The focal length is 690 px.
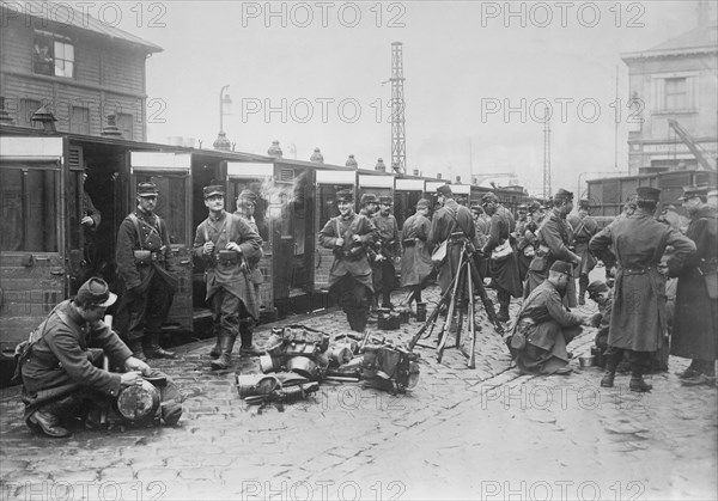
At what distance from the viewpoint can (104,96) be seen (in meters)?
24.0

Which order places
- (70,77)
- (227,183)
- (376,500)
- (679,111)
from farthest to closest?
(70,77)
(227,183)
(679,111)
(376,500)

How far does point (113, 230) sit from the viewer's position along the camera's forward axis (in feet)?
33.7

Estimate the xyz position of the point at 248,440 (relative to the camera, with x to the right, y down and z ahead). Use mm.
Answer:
(-875, 1505, 5473)

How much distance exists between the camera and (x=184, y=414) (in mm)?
6145

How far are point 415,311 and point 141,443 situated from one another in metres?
7.42

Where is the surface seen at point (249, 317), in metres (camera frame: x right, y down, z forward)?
(-1.32, 0.81, 8.36)

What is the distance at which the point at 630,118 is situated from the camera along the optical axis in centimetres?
648

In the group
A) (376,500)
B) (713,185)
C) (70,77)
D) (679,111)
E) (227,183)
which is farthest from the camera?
(70,77)

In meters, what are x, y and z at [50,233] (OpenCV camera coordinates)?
(-3.28, -0.18, 7.37)

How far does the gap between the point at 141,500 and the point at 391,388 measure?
9.67 feet

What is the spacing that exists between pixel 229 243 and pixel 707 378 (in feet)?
17.5

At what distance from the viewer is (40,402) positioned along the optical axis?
556 centimetres

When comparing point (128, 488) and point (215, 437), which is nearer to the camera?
point (128, 488)

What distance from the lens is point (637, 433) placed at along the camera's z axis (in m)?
5.58

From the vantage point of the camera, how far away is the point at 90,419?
5758mm

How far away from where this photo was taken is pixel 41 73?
73.6 ft

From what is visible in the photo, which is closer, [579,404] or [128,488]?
[128,488]

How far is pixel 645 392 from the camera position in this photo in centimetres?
674

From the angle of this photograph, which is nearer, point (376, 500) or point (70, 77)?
point (376, 500)

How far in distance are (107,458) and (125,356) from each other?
1178mm

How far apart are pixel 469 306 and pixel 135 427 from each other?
14.1ft

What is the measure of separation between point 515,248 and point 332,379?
5.70 metres
